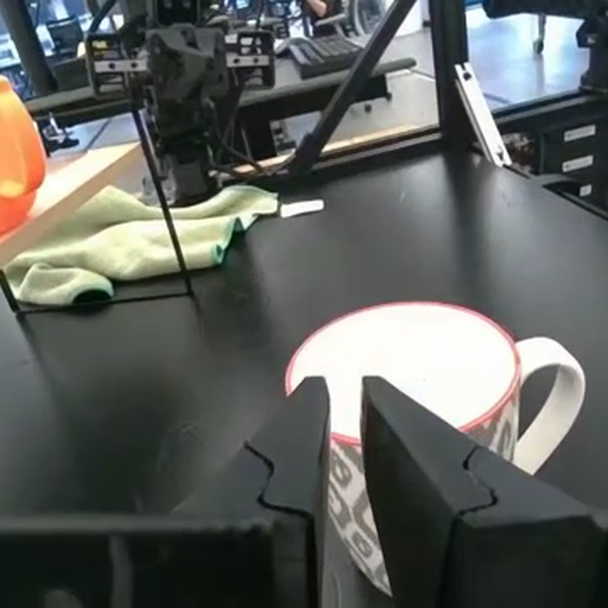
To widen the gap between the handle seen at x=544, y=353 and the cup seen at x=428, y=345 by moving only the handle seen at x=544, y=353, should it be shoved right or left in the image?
right
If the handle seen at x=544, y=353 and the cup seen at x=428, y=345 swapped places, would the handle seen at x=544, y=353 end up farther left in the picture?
yes
